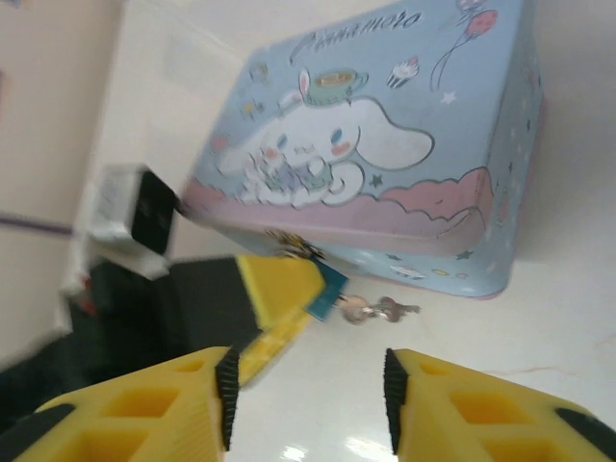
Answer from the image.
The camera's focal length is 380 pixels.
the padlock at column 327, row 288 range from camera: 18 centimeters
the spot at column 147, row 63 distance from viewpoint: 54 centimeters
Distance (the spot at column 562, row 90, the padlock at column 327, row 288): 16 centimeters
